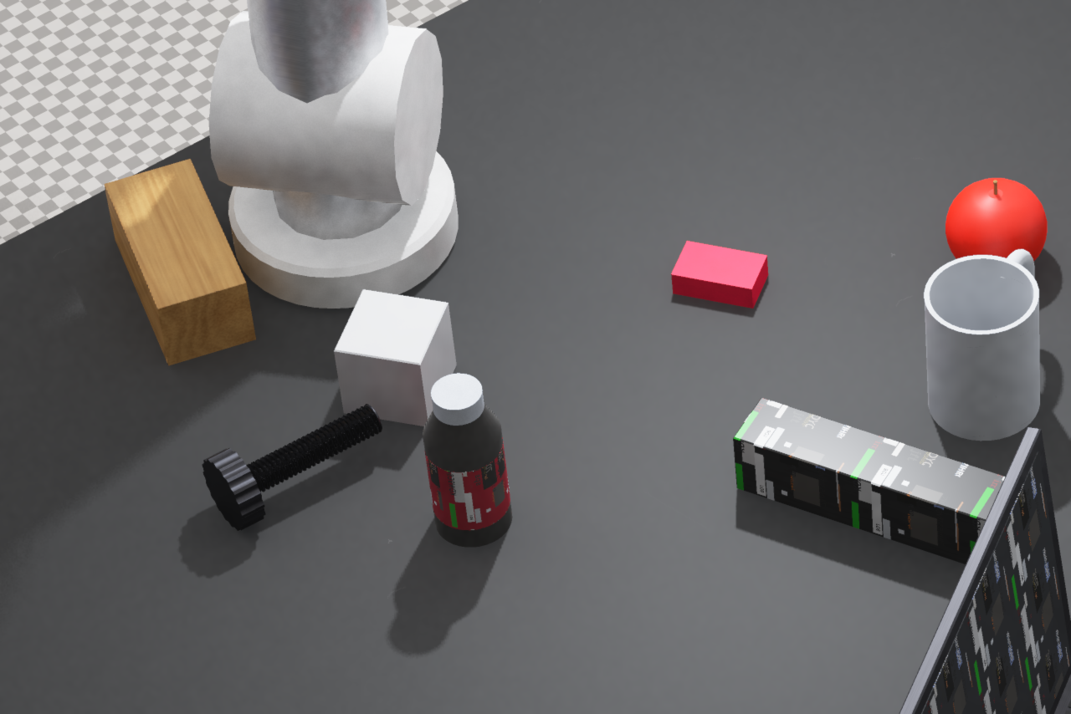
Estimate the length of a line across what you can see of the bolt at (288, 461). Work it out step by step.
Actual span ~ 11.2 cm
Edges: (213, 499), (378, 416)
Apparent span = sqrt((378 - 213)**2 + (499 - 416)**2) = 185 px
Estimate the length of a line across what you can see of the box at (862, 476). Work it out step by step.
Actual span ~ 5.7 cm
Edges: (846, 524), (876, 435)
Apparent span = sqrt((876 - 846)**2 + (524 - 435)**2) = 94 px
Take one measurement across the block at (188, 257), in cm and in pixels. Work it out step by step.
Actual span ~ 6.4 cm
Edges: (133, 281), (226, 242)
Apparent span = sqrt((226 - 133)**2 + (281 - 242)**2) = 101 px
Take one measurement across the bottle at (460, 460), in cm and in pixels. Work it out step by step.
Actual span ~ 4.6 cm
Edges: (426, 465), (503, 454)
Apparent span = sqrt((503 - 426)**2 + (465 - 454)**2) = 78 px
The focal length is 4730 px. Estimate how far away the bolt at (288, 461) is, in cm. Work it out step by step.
Depth = focal length * actual span / apparent span = 4730 * 11.2 / 185 = 286.4 cm
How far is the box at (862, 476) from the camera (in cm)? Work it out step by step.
Depth = focal length * actual span / apparent span = 4730 * 5.7 / 94 = 286.8 cm
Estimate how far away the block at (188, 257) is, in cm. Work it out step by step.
Depth = focal length * actual span / apparent span = 4730 * 6.4 / 101 = 299.7 cm
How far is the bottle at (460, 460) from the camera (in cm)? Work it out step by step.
Depth = focal length * actual span / apparent span = 4730 * 4.6 / 78 = 278.9 cm
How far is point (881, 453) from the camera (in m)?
2.783
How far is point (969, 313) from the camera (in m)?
2.860
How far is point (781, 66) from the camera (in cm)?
310.4
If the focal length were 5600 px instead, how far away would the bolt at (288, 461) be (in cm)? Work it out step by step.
Depth = focal length * actual span / apparent span = 5600 * 11.2 / 185 = 339.0 cm
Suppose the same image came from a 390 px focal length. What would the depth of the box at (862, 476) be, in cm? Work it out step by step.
Depth = focal length * actual span / apparent span = 390 * 5.7 / 94 = 23.6 cm
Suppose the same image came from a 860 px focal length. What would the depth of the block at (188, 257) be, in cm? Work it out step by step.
Depth = focal length * actual span / apparent span = 860 * 6.4 / 101 = 54.5 cm
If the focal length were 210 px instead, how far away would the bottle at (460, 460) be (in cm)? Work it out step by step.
Depth = focal length * actual span / apparent span = 210 * 4.6 / 78 = 12.4 cm
